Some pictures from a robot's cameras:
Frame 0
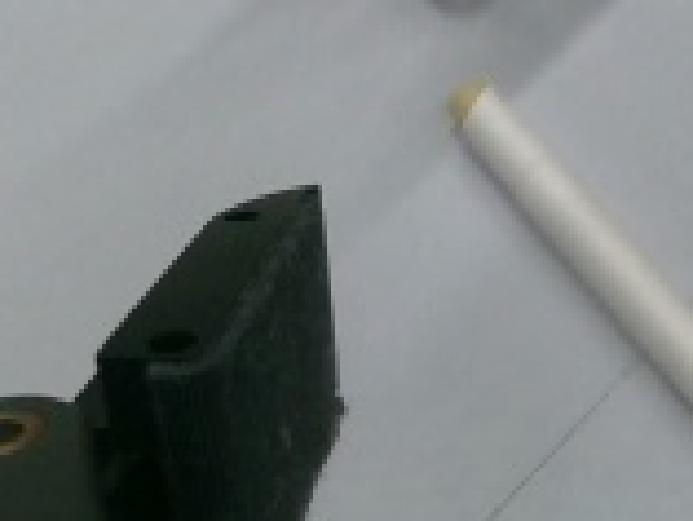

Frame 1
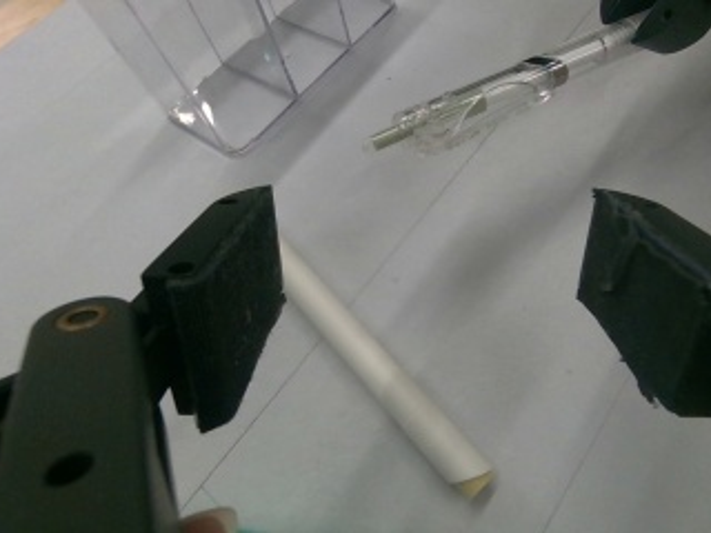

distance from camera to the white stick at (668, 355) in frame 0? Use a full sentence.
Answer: Judging by eye, the white stick at (668, 355) in frame 0 is 18.4 centimeters from the camera.
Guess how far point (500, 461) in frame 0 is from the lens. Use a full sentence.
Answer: Seen from the camera, point (500, 461) in frame 0 lies at a depth of 18.7 centimeters.
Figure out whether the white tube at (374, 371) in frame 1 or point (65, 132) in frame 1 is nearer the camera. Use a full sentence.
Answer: Between point (65, 132) in frame 1 and the white tube at (374, 371) in frame 1, the one closer to the camera is the white tube at (374, 371) in frame 1.
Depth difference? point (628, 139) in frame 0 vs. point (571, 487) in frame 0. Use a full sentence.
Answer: The front-to-back separation from point (571, 487) in frame 0 back to point (628, 139) in frame 0 is 3.8 centimeters.
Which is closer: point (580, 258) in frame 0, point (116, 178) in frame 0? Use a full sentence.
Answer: In the comparison between point (580, 258) in frame 0 and point (116, 178) in frame 0, the closer to the camera is point (580, 258) in frame 0.
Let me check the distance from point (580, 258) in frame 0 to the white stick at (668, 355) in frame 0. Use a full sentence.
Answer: A straight line from point (580, 258) in frame 0 to the white stick at (668, 355) in frame 0 would be 2.8 centimeters long.
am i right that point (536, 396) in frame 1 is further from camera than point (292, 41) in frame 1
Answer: no
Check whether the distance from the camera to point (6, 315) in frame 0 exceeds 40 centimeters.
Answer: no
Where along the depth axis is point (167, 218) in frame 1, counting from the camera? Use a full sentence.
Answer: Point (167, 218) in frame 1 sits 22.1 centimeters from the camera.
